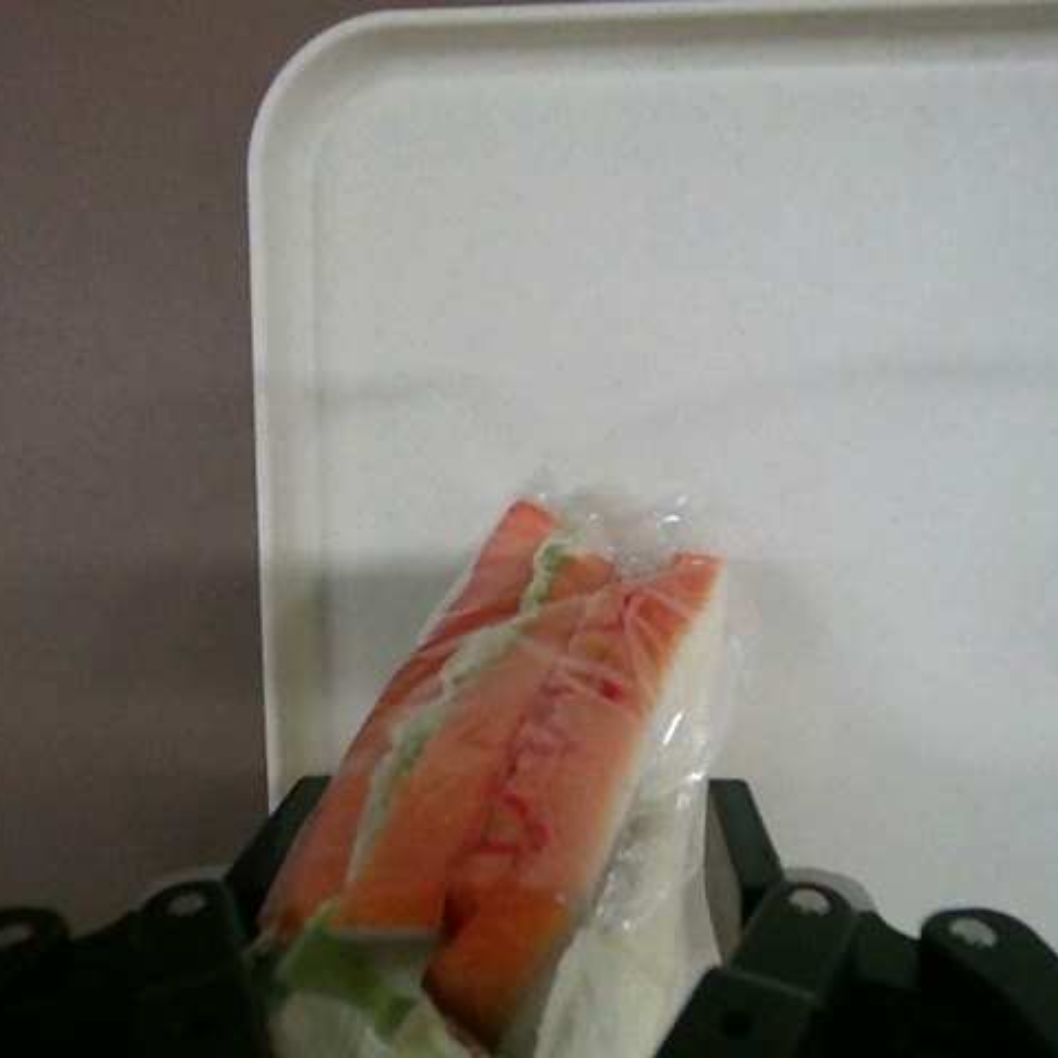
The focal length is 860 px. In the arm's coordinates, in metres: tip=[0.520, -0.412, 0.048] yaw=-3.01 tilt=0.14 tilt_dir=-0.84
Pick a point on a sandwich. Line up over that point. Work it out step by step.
Sandwich: at (510, 761)
Going straight down, the gripper lands at: (528, 814)
Error right in the picture: about 0.002 m
Error up in the picture: about 0.020 m
Picture right, in the arm's axes = (cos(yaw), sin(yaw)) = (cos(-3.01), sin(-3.01)) = (-0.991, -0.131)
Picture up, in the arm's axes = (-sin(yaw), cos(yaw)) = (0.131, -0.991)
Move = error right * picture right + error up * picture up = 0.002 * (-0.991, -0.131) + 0.020 * (0.131, -0.991) = (0.001, -0.020) m
New position = tip + move = (0.520, -0.412) + (0.001, -0.020) = (0.521, -0.432) m
Distance to move = sqrt(0.001^2 + (-0.020)^2) = 0.02002 m
Lined up to begin with (within 0.02 m)? 0.02002 >= 0.02, so no
